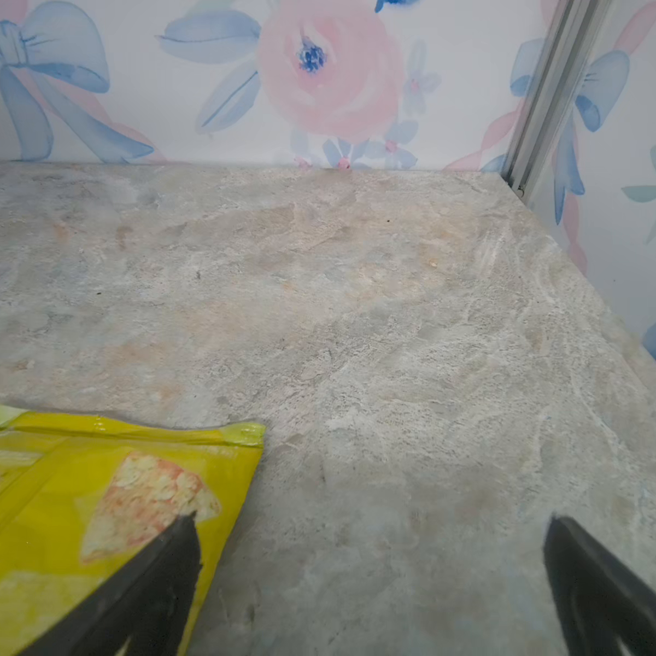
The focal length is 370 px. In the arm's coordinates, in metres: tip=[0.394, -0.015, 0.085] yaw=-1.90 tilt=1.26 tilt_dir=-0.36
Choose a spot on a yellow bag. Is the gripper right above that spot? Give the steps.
Yellow bag: pixel (28, 509)
Going straight down, the gripper lands at: (351, 607)
Error right in the picture ≈ -0.112 m
Error up in the picture ≈ 0.018 m
Picture right, in the arm's axes = (cos(yaw), sin(yaw)) = (cos(-1.90), sin(-1.90)) = (-0.323, -0.946)
Picture up, in the arm's axes = (-sin(yaw), cos(yaw)) = (0.946, -0.323)
Move = error right × picture right + error up × picture up = -0.112 × (-0.323, -0.946) + 0.018 × (0.946, -0.323) = (0.053, 0.100) m
New position = tip + move = (0.394, -0.015) + (0.053, 0.100) = (0.447, 0.085) m
Distance to move = √(0.053² + 0.100²) = 0.113 m
Lined up (within 0.02 m)? 0.113 ≥ 0.02, so no
